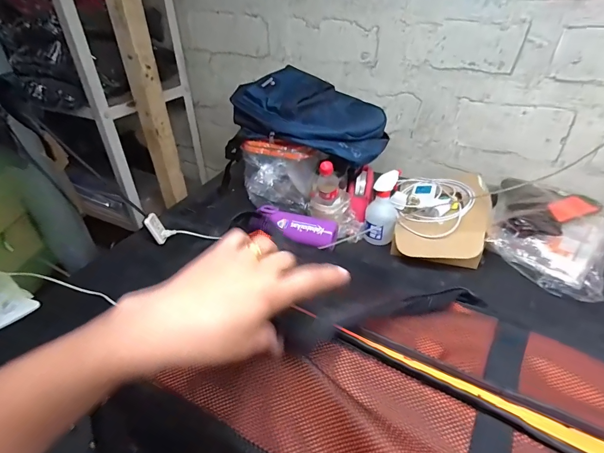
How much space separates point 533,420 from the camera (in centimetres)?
26.4

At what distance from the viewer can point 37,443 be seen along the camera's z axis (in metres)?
0.231

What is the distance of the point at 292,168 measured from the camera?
3.116 ft

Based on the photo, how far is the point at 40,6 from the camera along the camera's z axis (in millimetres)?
1108

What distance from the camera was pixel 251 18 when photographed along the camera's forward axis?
49.36 inches

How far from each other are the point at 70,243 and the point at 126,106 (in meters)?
0.511

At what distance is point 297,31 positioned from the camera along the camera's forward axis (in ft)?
3.881

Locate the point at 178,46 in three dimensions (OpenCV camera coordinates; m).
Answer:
(-0.477, -0.694, 1.344)

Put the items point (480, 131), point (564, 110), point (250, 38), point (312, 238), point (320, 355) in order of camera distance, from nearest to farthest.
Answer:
point (320, 355) < point (312, 238) < point (564, 110) < point (480, 131) < point (250, 38)

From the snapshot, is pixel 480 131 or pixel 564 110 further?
pixel 480 131

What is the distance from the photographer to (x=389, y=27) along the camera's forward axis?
40.85 inches

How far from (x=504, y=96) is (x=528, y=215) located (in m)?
0.413

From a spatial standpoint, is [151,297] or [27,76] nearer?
[151,297]

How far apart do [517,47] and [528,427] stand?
101.0cm

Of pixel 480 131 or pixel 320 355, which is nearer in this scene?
pixel 320 355

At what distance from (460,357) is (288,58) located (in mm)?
1190

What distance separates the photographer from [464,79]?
3.358ft

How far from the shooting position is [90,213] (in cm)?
139.6

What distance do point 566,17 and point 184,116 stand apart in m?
1.325

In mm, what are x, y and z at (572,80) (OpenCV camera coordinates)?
(706, -381, 912)

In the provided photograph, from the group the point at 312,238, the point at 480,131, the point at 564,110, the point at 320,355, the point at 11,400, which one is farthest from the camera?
the point at 480,131

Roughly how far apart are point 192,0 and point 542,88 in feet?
3.918

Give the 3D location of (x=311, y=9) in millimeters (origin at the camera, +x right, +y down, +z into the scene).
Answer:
(29, -693, 1114)
